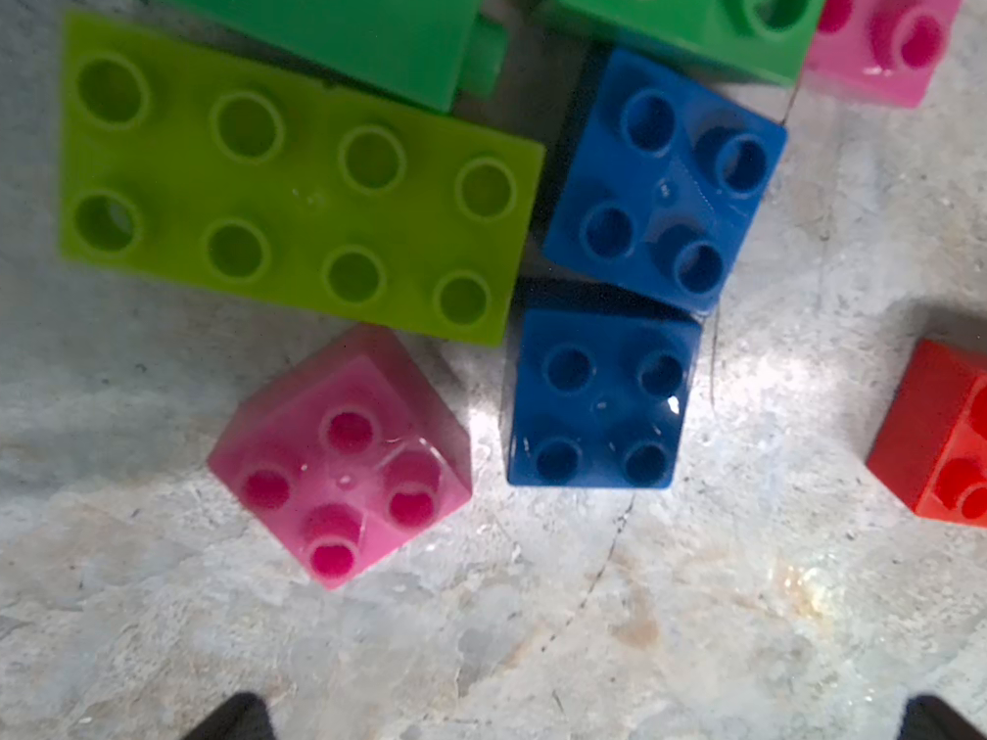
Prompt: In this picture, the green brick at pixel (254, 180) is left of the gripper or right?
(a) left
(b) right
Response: (a) left

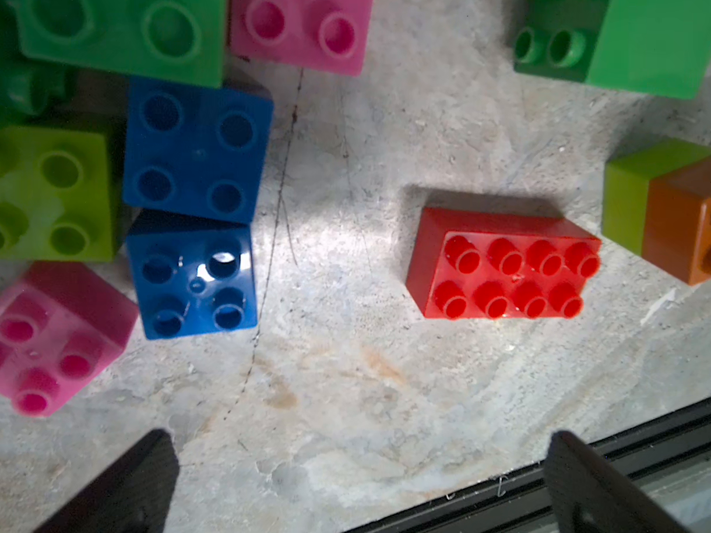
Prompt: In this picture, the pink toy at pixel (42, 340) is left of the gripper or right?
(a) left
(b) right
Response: (a) left

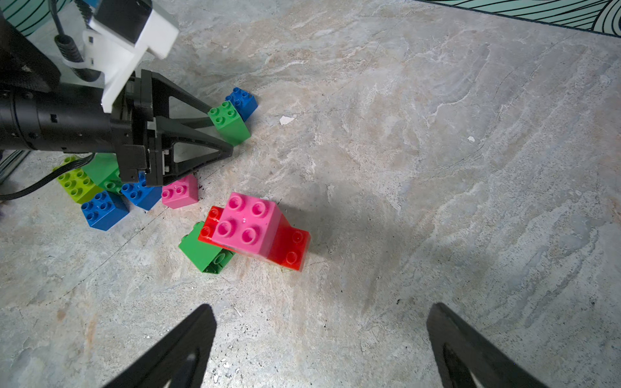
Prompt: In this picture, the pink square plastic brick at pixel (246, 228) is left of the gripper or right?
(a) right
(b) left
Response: (b) left

